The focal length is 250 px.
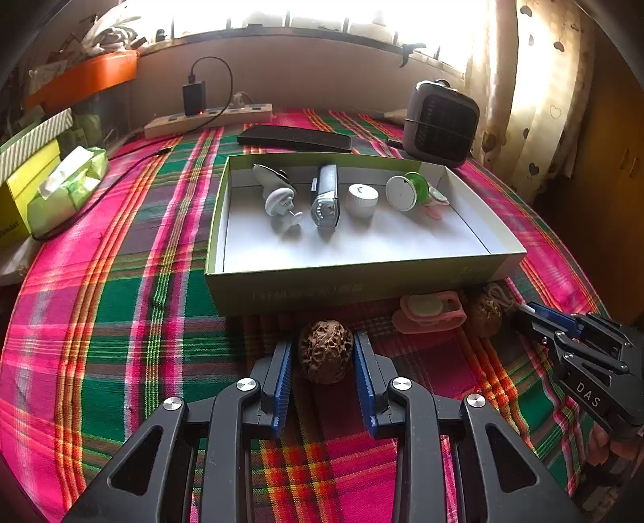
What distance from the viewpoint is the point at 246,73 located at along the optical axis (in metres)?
0.412

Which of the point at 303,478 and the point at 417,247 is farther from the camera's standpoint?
the point at 417,247

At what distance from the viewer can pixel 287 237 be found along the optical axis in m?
0.180

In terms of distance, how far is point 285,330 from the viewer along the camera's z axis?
135 millimetres

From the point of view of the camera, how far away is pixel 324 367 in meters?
0.102

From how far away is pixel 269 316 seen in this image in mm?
139

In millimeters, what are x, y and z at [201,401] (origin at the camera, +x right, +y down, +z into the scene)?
(-41, 44, 69)

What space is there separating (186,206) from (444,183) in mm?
278

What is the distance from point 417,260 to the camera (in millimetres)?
127

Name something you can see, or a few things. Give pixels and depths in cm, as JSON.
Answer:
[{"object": "walnut", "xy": [325, 350], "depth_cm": 10.2}]

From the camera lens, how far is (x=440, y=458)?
0.042 metres

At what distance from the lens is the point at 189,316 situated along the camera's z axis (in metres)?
0.131

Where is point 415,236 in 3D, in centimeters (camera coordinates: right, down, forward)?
(8.1, -3.2, 20.2)

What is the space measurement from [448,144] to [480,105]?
29.6 cm

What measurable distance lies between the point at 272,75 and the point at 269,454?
2.119 feet

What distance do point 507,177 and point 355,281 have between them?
974 millimetres

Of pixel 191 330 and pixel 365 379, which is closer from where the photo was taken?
pixel 365 379
